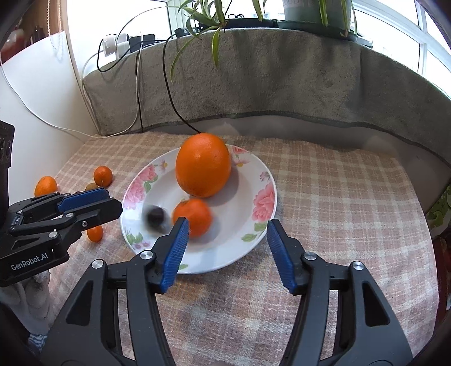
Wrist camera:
For the large smooth orange seen at <202, 163>, the width is 6 cm.
The camera is separated from the large smooth orange seen at <202, 163> by 18 cm.
